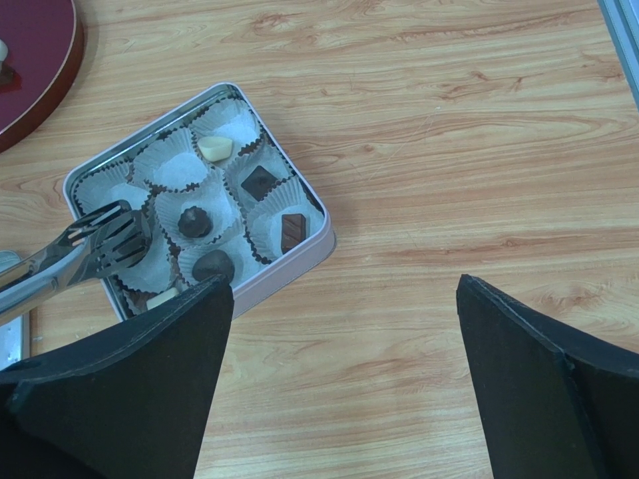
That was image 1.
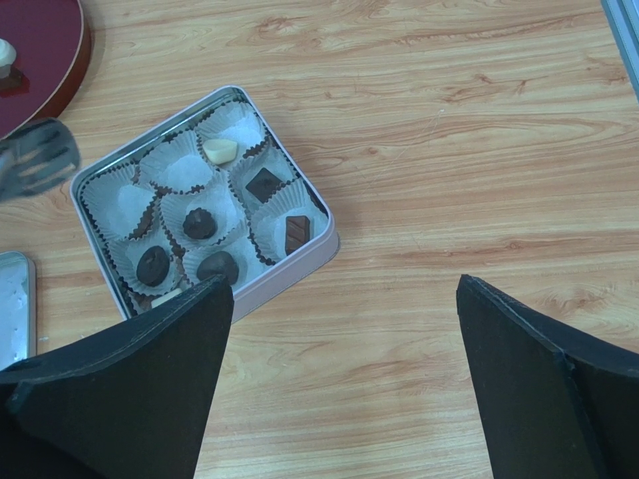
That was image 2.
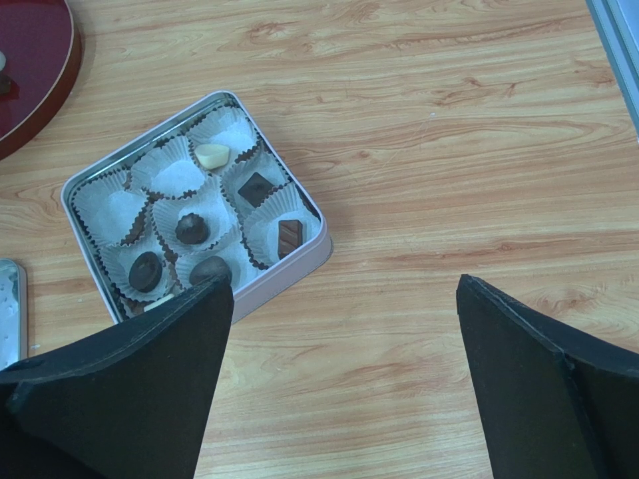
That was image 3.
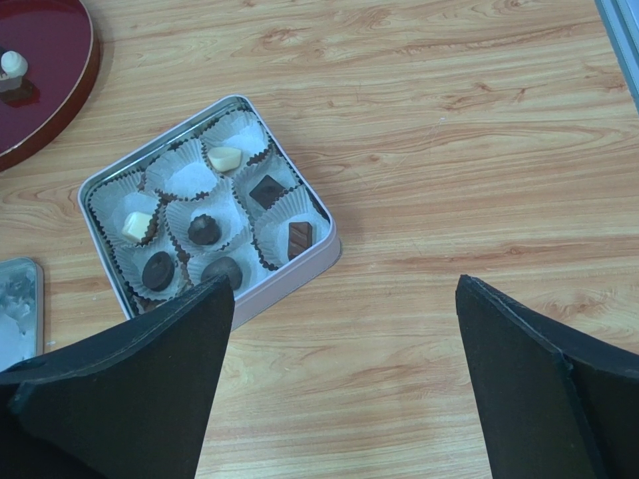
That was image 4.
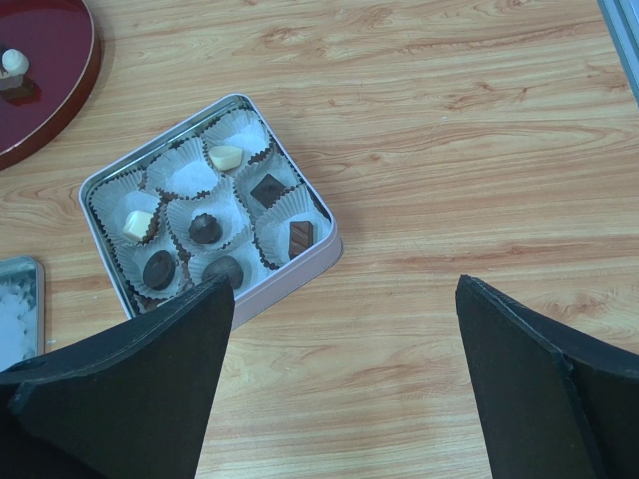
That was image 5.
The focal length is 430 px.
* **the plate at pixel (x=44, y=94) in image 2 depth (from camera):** 0.511 metres
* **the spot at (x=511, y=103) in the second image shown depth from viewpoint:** 0.417 metres
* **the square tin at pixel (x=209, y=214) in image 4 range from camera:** 0.405 metres
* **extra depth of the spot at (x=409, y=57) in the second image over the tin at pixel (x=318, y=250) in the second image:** 0.097 metres
